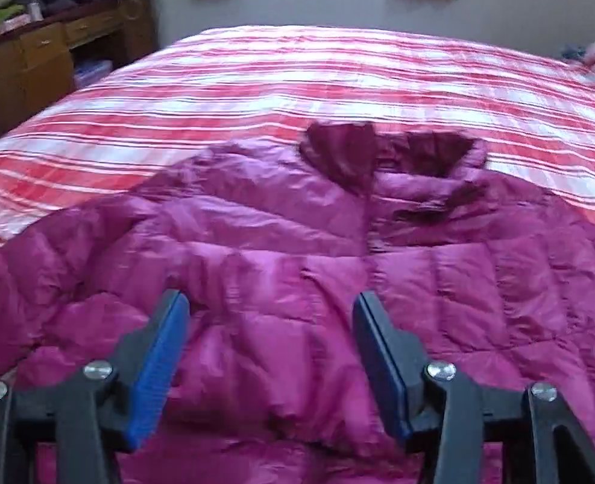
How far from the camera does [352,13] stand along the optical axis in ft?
5.897

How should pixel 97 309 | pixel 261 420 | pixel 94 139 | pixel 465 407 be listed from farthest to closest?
1. pixel 94 139
2. pixel 97 309
3. pixel 261 420
4. pixel 465 407

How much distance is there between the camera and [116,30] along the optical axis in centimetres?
177.1

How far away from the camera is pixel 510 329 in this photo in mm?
209

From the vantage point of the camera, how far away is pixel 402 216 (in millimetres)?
323

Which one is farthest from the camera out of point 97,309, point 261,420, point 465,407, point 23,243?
point 23,243

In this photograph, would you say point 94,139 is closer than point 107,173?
No

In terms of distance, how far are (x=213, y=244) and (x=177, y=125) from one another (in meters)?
0.334

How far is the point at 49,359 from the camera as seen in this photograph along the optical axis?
0.197 m

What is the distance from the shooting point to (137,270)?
24.2cm

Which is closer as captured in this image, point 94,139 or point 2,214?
point 2,214

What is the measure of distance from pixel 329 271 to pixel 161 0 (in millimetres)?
2500

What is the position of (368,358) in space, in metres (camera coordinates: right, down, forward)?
(0.020, 0.033, 0.099)

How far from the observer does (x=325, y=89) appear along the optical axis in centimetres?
63.7

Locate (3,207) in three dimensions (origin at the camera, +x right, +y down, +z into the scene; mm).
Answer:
(-380, -35, 368)

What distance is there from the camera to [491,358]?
19.8 cm

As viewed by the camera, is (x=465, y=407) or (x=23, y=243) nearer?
(x=465, y=407)

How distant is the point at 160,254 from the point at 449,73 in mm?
774

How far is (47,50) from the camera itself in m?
1.329

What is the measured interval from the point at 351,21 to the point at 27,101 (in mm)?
1795

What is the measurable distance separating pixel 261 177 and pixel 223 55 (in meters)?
0.730

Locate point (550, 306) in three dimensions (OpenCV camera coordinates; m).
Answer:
(0.179, 0.050, 0.214)

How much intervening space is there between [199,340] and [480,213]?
254 millimetres
